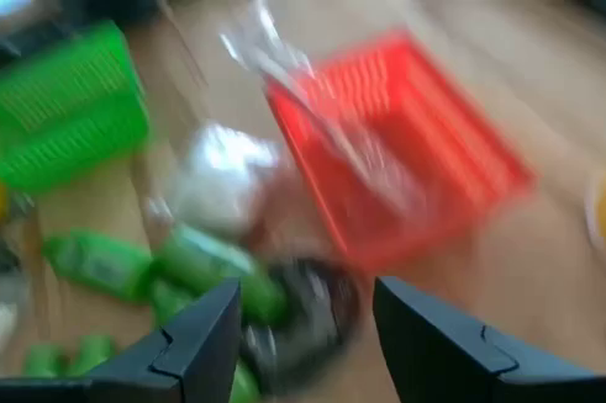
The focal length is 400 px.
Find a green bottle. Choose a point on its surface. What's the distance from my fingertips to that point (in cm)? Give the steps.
Where the fingertips would meet: at (314, 289), depth: about 10.9 cm
Green bottle: at (93, 259), depth: about 28.2 cm
Ahead = object depth - fingertip depth = 28.2 - 10.9 = 17.3 cm
Right of the fingertips: about -14.0 cm
Down from the fingertips: about 0.9 cm
Straight-line distance = sqrt(ahead^2 + right^2 + down^2) = sqrt(17.3^2 + (-14.0)^2 + 0.9^2) = 22.3 cm
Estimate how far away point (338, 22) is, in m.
0.396
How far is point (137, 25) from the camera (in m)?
0.469
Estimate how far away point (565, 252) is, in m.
0.240
